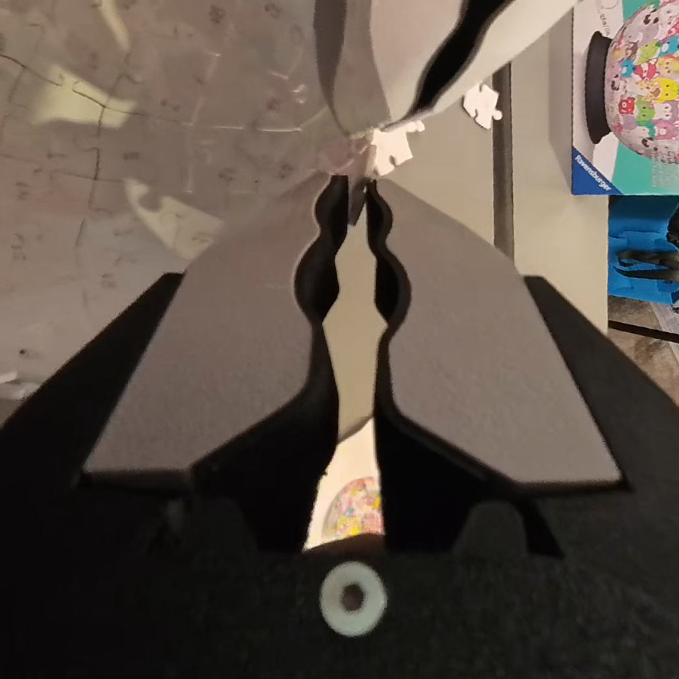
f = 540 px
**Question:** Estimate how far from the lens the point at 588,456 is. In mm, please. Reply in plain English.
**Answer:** In camera coordinates, the point at 588,456 has a depth of 69 millimetres.

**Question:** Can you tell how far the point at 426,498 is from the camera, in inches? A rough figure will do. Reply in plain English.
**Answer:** The distance between the lens and the point at 426,498 is 3 inches.

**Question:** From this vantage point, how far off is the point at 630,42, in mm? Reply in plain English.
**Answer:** From the lens, the point at 630,42 is about 339 millimetres away.

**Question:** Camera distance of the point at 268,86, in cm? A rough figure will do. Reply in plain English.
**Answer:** From the viewpoint of this photo, the point at 268,86 is 15 centimetres away.

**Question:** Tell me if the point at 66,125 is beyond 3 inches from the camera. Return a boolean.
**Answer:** True

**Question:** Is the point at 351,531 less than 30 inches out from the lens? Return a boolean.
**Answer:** True

